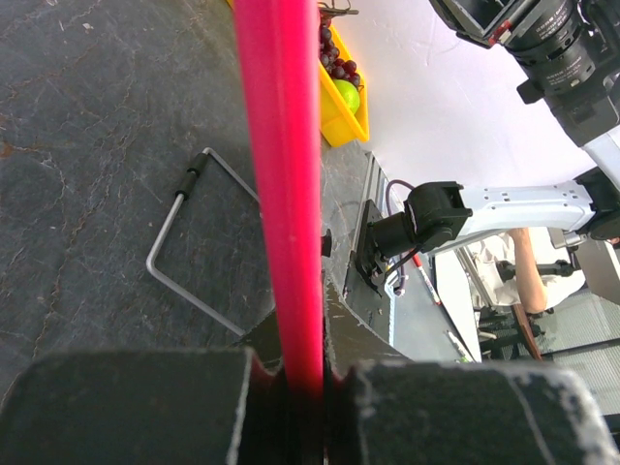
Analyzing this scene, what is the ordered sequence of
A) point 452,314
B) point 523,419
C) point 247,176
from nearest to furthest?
1. point 523,419
2. point 247,176
3. point 452,314

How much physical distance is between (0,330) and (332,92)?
0.486 meters

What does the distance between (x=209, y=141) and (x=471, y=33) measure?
239 mm

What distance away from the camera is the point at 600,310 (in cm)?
383.1

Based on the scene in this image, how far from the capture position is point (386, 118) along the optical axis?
0.820 meters

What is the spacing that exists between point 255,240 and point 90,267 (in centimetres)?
15.7

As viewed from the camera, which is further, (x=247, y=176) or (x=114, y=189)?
(x=247, y=176)

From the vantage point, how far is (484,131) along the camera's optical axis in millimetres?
800

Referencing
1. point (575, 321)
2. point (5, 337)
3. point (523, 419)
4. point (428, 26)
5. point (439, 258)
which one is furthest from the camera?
point (575, 321)

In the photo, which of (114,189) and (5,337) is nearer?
(5,337)

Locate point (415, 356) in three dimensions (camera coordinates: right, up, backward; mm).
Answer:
(158, -196, -606)

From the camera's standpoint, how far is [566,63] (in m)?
0.337

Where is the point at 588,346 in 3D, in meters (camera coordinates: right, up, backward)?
(2.727, -1.131, -3.760)

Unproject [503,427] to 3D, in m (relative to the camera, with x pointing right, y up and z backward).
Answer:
(0.015, -0.016, -0.031)

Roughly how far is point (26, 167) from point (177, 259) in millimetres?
101

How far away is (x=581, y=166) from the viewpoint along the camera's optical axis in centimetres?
80.9

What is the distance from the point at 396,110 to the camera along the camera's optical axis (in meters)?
0.807

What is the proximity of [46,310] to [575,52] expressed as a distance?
1.428 feet

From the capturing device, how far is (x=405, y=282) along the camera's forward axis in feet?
2.317

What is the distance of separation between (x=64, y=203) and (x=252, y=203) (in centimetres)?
17.8

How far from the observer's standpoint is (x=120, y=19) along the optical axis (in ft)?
0.997

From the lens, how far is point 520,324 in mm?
3348

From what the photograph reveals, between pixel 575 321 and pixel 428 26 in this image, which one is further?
pixel 575 321
